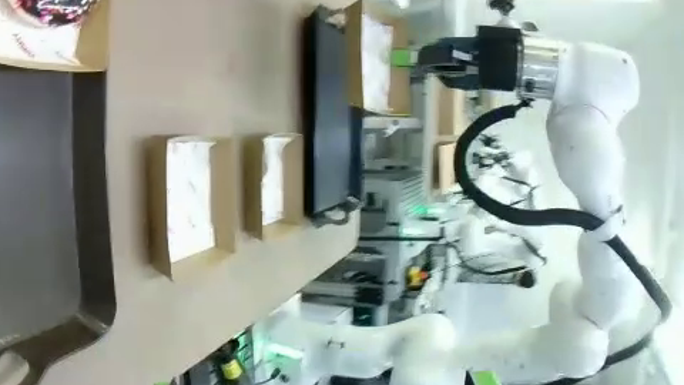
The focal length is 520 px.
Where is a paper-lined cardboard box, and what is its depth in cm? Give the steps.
Position in the image: (191, 168)
Edges: (192, 137), (192, 274)
Span in the image = 274 - 137 = 137 px
Actual span ≈ 15.4 cm
Distance = focal length · actual span / span in the image = 520 · 15.4 / 137 = 58.5 cm
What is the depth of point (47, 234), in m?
0.37
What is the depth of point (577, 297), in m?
0.83
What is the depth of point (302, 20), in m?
0.82
